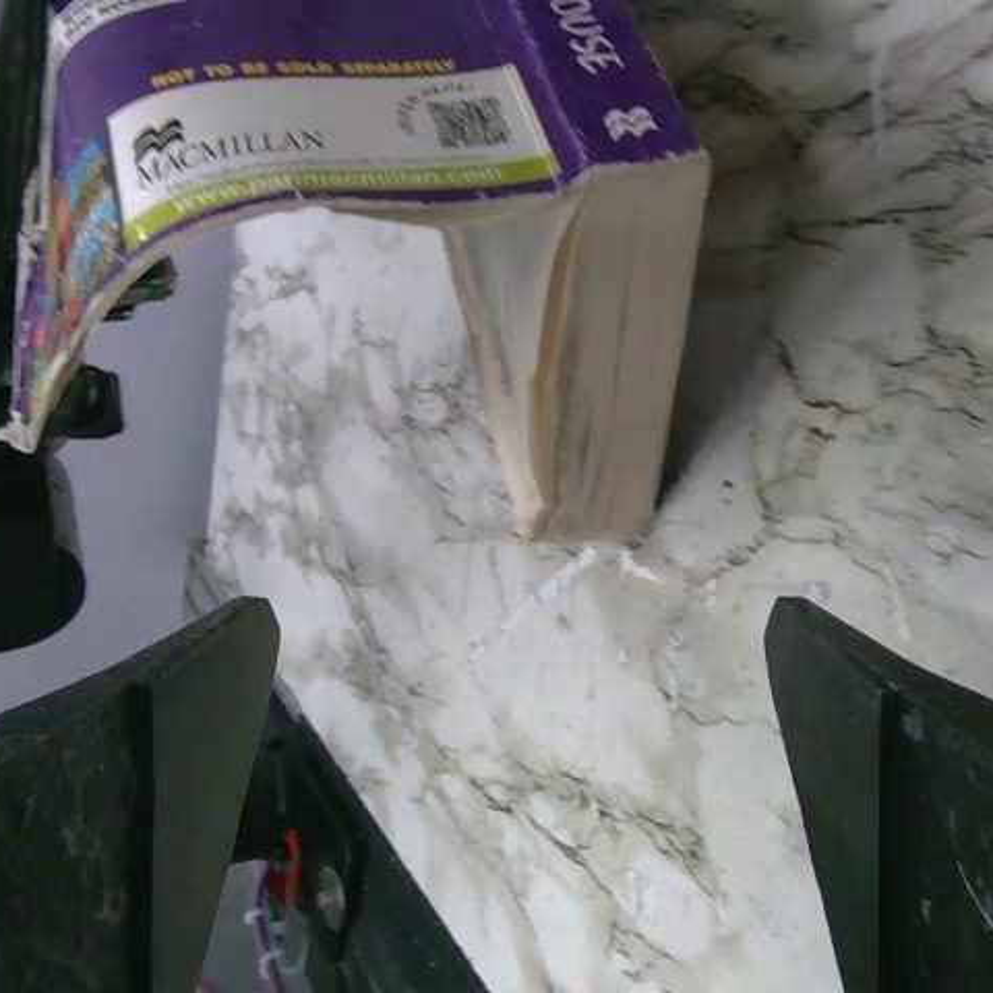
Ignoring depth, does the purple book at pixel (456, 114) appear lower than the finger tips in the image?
No.
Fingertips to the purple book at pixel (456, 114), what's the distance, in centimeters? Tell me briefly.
About 8.5 centimeters from the purple book at pixel (456, 114).
